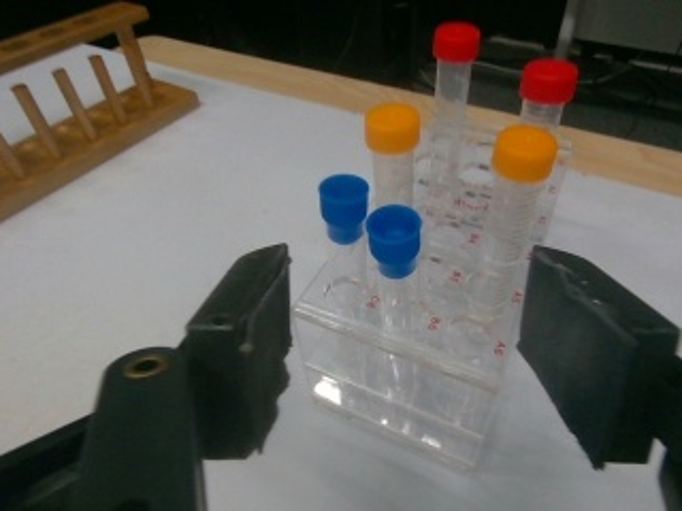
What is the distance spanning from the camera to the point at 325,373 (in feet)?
0.66

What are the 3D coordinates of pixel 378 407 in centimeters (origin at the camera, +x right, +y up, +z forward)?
(1.6, -6.6, 20.1)

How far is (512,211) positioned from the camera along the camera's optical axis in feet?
0.55

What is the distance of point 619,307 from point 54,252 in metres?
0.34

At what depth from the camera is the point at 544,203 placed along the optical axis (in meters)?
0.21

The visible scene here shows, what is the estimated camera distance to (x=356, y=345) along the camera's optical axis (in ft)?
0.57

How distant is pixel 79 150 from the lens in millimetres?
376

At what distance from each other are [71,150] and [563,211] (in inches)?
14.80

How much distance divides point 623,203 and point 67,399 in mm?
357

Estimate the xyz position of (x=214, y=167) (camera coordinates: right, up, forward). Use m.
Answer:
(-0.101, 0.071, 0.375)

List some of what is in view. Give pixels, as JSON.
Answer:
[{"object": "clear tube rack", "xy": [395, 388]}]

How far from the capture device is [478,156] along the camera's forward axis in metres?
0.24

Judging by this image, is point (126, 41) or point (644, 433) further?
point (126, 41)

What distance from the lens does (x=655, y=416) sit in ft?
0.22

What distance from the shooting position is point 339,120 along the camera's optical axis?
1.360ft

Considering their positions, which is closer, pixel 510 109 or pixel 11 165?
pixel 11 165

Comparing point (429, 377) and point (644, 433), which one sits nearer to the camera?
point (644, 433)

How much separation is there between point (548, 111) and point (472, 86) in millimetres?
1724
